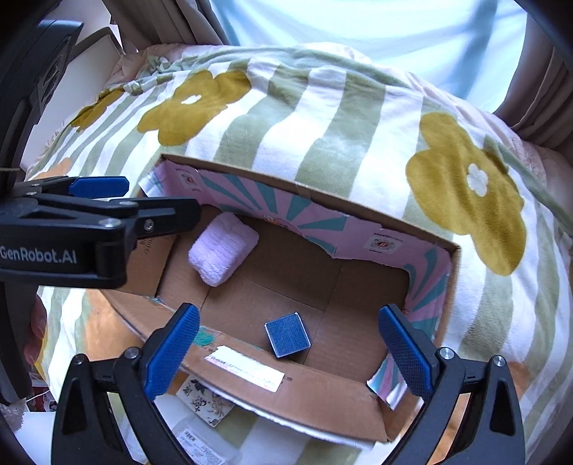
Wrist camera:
Give me the direct distance from the surface at (209,232) to the surface at (149,327).
Approximately 123 millimeters.
What depth would a depth sensor at the camera report for the surface at (252,234)?
The surface at (252,234) sits about 241 millimeters away.
What is the distance between the camera and the surface at (467,240)?
Maybe 207 millimeters.
